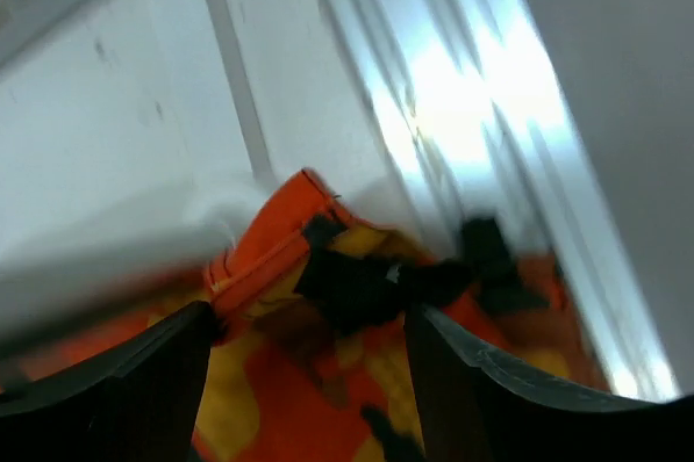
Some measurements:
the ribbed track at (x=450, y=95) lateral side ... Right.
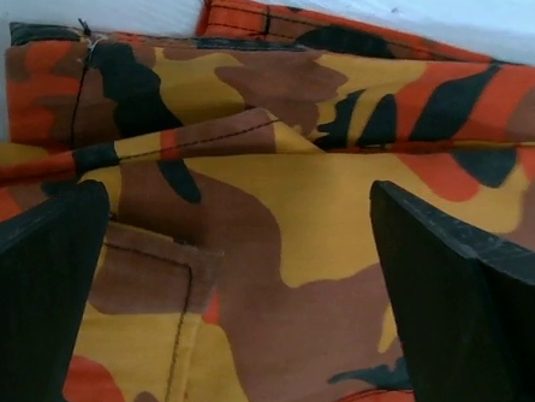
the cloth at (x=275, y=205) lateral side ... Right.
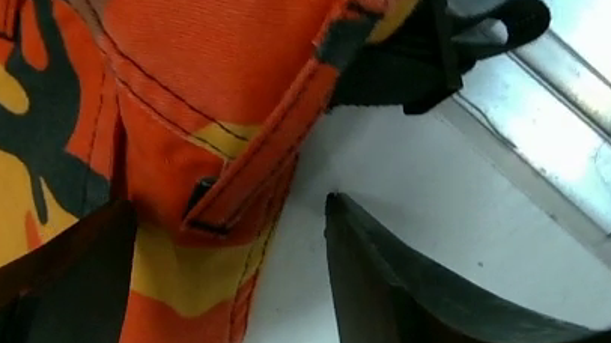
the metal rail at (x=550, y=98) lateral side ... Right.
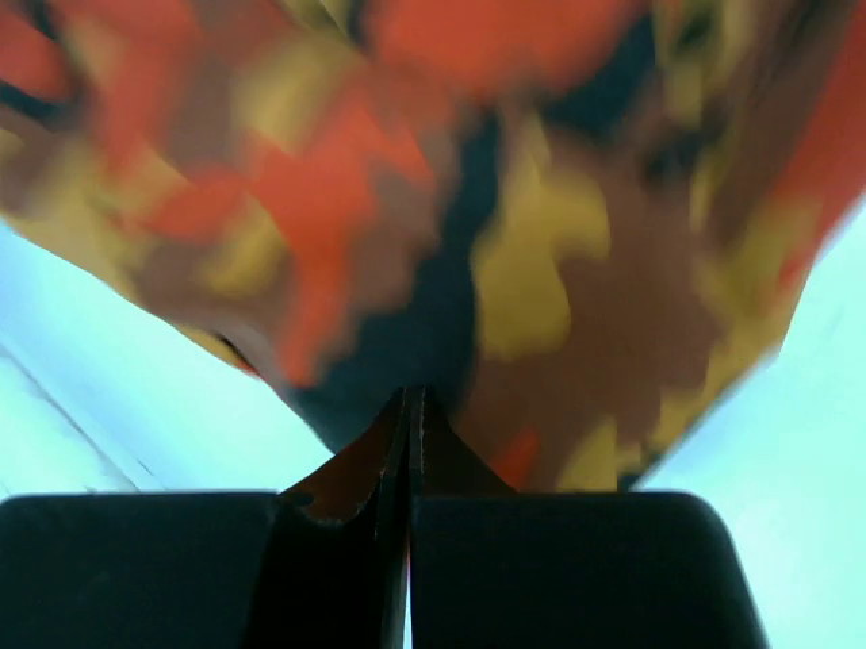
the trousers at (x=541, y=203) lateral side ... Right.
